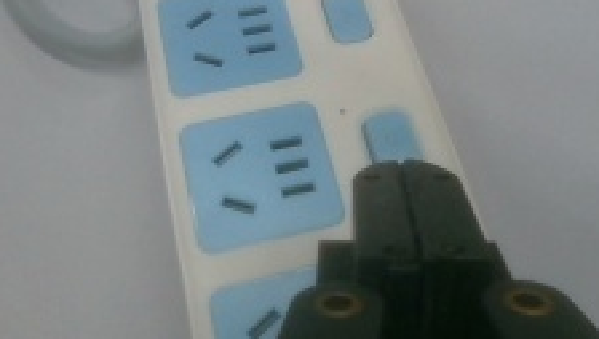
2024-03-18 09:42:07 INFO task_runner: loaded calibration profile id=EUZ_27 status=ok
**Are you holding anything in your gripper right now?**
No, I don't see anything held between my jaws.

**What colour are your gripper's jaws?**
My gripper's jaws are black.

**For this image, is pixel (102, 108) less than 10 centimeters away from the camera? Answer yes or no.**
No.

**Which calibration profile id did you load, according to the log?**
EUZ_27

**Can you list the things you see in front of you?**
A power strip with sockets and switches, a cable

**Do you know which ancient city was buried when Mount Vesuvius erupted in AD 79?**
Pompeii was buried by that eruption, along with nearby towns such as Herculaneum.

